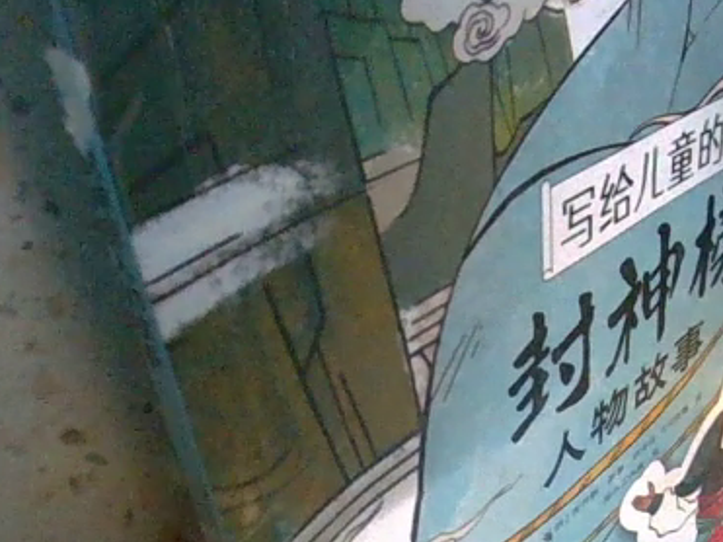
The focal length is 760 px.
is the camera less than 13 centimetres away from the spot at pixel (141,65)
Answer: yes
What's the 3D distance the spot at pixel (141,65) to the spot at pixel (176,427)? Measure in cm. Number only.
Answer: 3.3
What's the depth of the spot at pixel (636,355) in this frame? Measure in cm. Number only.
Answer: 13.2
